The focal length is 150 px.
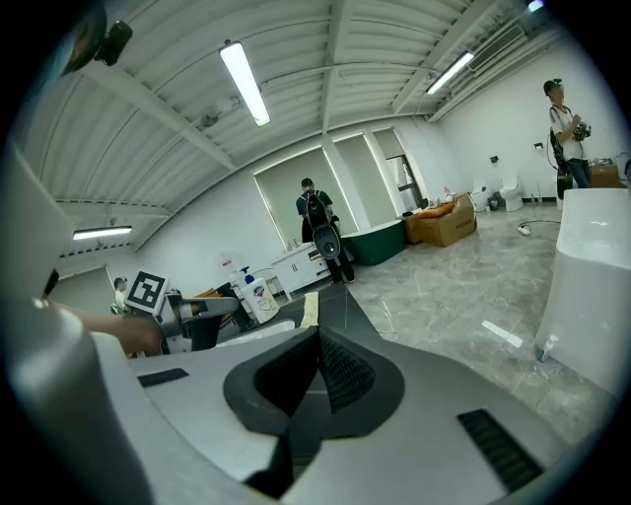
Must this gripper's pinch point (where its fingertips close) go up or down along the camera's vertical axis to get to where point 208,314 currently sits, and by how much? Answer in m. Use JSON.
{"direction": "down", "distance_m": 0.049}

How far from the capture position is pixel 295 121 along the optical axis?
226.2 cm

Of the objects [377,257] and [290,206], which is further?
[290,206]

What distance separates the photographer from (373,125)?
2.834m

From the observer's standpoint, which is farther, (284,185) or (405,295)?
(284,185)

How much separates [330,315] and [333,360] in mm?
326

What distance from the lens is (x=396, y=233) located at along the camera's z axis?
8.202 feet

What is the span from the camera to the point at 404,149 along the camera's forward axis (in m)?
3.001

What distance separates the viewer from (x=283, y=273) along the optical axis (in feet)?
8.570

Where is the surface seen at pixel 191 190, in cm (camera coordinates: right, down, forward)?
(-267.0, -129.9, 250.3)

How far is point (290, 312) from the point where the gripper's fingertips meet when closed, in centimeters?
43.4

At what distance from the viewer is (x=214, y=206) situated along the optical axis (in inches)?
108.01

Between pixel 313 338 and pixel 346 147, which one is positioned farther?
pixel 346 147

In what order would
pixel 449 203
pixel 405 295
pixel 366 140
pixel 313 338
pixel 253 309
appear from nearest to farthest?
pixel 313 338, pixel 253 309, pixel 405 295, pixel 449 203, pixel 366 140

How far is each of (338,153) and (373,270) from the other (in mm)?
2550

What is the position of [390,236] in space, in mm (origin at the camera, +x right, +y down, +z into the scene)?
(1310, -273, 2472)

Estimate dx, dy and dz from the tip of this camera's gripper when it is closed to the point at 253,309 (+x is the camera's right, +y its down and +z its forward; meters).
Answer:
(-0.214, 0.149, 0.374)

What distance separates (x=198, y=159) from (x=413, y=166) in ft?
15.109

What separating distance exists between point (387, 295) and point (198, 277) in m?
3.732

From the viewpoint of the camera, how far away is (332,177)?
118.91 inches

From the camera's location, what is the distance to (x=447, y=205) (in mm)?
1821

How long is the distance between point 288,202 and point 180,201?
2.432 m

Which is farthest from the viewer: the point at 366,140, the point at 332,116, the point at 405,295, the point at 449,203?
the point at 366,140

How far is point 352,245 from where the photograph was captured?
8.436 ft

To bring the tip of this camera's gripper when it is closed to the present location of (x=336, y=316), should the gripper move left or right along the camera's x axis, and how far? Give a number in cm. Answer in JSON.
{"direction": "right", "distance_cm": 5.9}

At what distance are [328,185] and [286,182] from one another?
35.55 inches

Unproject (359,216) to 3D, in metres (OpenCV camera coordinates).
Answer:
(0.919, -0.761, 3.113)
